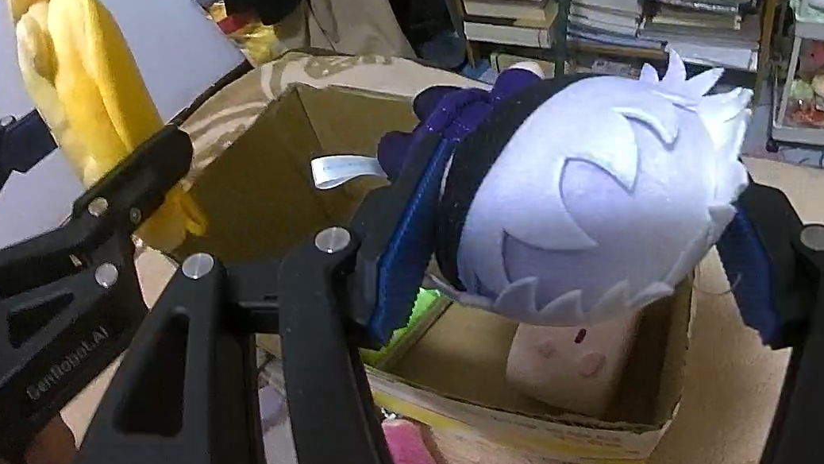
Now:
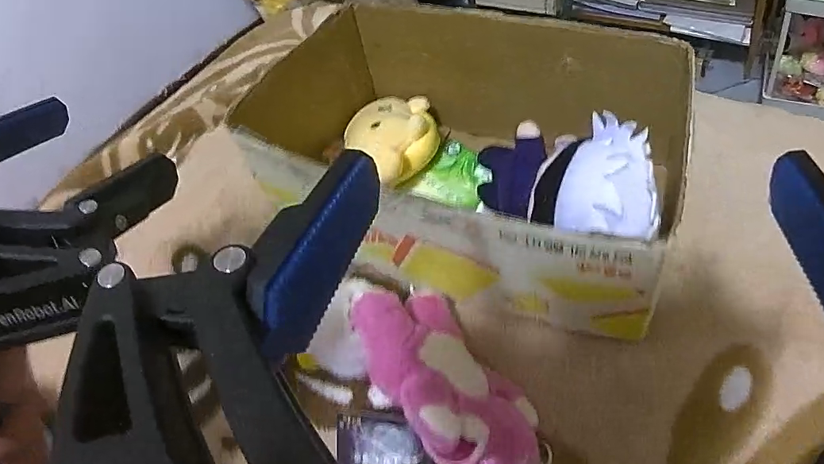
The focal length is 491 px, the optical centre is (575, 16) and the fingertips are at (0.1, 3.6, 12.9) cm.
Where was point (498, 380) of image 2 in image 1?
out of view
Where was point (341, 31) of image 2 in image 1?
[285, 118]
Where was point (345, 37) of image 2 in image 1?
[290, 125]
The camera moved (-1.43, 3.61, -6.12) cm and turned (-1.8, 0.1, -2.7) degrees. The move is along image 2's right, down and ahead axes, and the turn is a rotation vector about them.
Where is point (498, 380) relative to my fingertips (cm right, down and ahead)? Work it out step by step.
Match in image 1: out of view, so can't triangulate
Depth ≈ 19.5 cm
Right of the camera ≈ -3.9 cm
Down from the camera ≈ 18.3 cm
From the fingertips = (right, down, depth) − fingertips = (-3.9, 18.3, 19.5) − (0.1, 3.6, 12.9) = (-4.0, 14.7, 6.6) cm
Between the fingers? no
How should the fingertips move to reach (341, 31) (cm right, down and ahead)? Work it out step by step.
Match in image 1: (285, 118)
Lens distortion: too large to triangulate
Depth ≈ 32.5 cm
Right of the camera ≈ -16.8 cm
Down from the camera ≈ 1.0 cm
From the fingertips = (right, down, depth) − fingertips = (-16.8, 1.0, 32.5) − (0.1, 3.6, 12.9) = (-16.9, -2.6, 19.6) cm
Between the fingers? no
